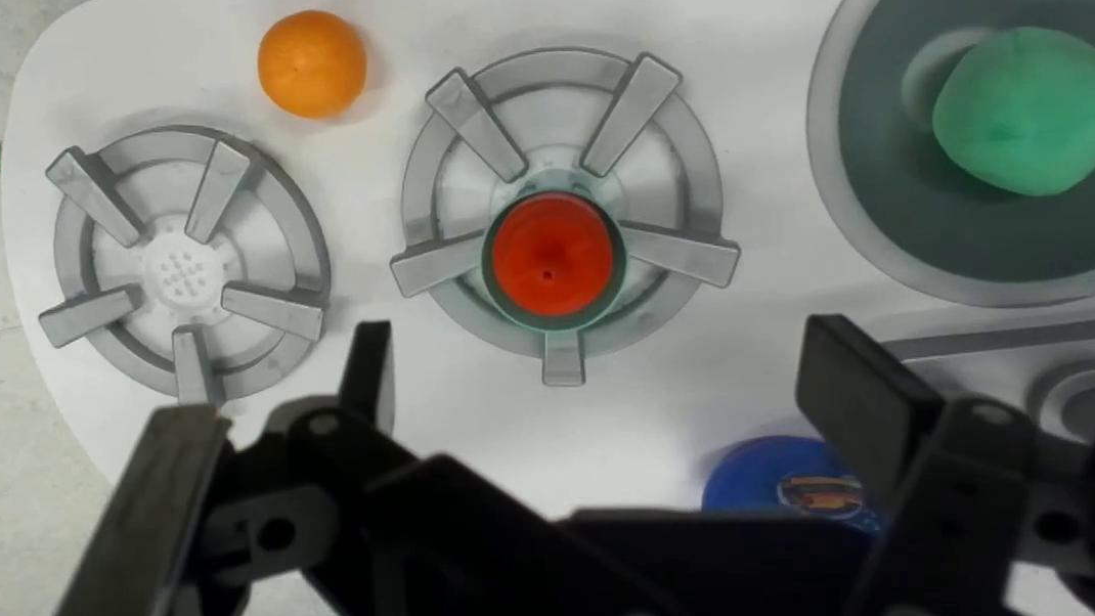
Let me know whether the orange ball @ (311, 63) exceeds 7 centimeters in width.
no

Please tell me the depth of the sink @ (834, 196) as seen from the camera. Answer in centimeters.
That's 29.6 centimeters.

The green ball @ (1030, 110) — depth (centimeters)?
The green ball @ (1030, 110) sits about 28.2 centimeters away.

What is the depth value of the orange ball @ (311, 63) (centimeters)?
Around 28.3 centimeters.

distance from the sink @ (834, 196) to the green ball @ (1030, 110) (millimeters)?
I get 75 millimeters.

